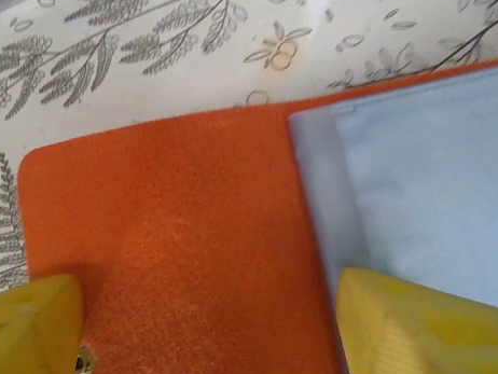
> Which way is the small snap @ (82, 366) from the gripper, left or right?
left
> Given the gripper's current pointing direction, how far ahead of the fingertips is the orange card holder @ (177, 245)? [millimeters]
10 millimeters
